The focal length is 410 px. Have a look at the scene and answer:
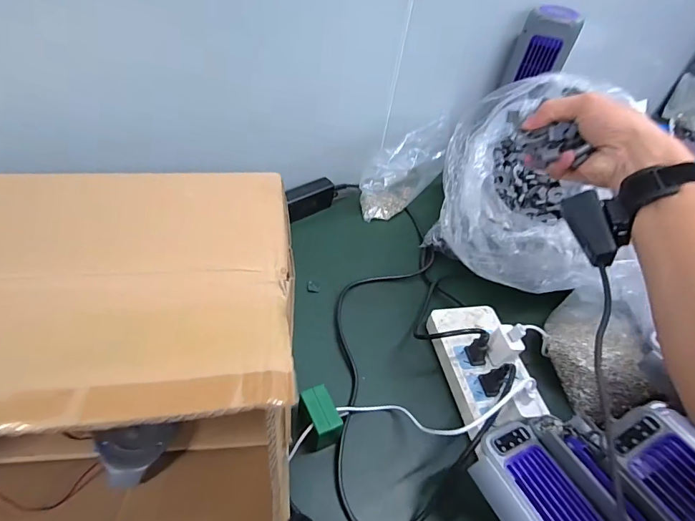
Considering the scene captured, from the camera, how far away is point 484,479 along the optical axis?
14.70 inches

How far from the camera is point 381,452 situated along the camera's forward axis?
1.542 ft

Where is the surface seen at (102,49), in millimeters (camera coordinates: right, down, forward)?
(-372, -320, 587)

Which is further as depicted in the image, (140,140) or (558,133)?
(140,140)

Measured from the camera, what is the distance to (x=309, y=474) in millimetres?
444

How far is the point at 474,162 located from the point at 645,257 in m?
0.269

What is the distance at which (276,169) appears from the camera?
0.868 meters

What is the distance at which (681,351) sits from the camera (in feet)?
1.017

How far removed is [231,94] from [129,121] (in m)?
0.212

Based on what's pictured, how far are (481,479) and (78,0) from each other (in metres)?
0.774

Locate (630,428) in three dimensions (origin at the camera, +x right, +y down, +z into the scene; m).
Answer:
(0.249, 0.149, 0.381)

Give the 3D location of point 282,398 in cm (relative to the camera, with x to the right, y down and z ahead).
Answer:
(-3.5, 7.3, 21.1)

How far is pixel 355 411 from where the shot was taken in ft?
1.606

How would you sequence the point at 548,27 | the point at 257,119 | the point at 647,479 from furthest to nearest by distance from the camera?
the point at 257,119 > the point at 548,27 > the point at 647,479

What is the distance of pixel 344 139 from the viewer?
0.897 meters

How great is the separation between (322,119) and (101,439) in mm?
722

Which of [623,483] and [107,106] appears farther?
[107,106]

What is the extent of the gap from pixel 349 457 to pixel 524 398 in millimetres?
200

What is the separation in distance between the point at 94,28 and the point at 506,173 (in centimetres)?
67.3

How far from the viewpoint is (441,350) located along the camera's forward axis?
55.4 cm

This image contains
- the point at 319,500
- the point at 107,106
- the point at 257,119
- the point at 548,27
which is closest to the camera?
the point at 319,500

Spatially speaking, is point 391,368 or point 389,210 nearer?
point 391,368

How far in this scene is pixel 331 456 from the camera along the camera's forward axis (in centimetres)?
45.8
